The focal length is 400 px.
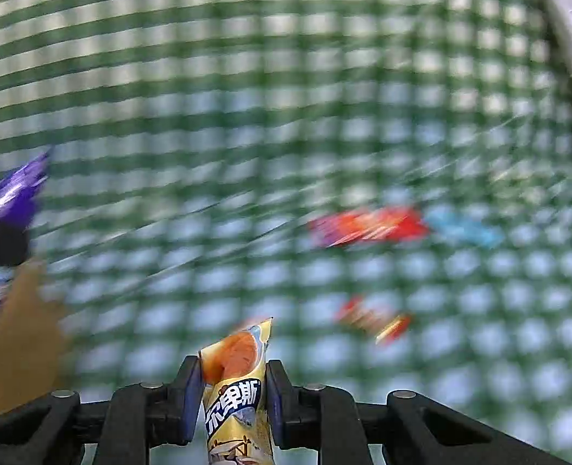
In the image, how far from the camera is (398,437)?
0.079 metres

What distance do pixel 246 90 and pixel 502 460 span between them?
603 millimetres

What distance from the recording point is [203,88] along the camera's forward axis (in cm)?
59.1

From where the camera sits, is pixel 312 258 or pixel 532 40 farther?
pixel 532 40

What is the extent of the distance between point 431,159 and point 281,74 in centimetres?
26.6

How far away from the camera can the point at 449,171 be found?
611 millimetres

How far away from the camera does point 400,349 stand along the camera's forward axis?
1.254 feet

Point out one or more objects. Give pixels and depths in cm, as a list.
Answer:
- red packet (369,225): 54.1 cm
- yellow snack packet (238,398): 11.8 cm
- checked tablecloth (238,72): 58.7 cm

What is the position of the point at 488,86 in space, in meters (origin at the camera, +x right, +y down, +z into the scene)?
(0.348, -0.253, 0.602)

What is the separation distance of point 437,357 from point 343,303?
121mm

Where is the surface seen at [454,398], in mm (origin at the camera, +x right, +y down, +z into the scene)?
(158, 145, 326)

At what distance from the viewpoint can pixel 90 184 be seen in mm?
623

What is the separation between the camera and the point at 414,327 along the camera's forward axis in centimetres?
40.1

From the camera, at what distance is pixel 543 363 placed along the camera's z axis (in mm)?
347

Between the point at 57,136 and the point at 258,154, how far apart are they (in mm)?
346

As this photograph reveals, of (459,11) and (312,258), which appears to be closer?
(312,258)

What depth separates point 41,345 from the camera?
344 mm

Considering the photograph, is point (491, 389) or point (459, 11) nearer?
point (491, 389)
